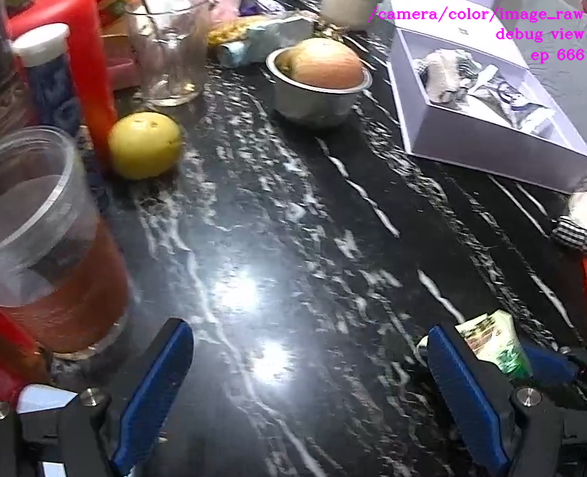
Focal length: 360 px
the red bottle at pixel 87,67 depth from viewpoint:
20.1 centimetres
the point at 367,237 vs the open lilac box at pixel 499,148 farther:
the open lilac box at pixel 499,148
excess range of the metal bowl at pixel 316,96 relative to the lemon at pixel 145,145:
4.9 centimetres
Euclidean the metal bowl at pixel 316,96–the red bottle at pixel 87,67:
18.8 centimetres
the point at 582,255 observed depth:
26.5 centimetres
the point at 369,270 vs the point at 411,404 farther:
the point at 369,270
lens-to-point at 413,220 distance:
27.5 centimetres
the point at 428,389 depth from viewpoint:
19.3 centimetres
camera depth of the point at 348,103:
30.4 centimetres
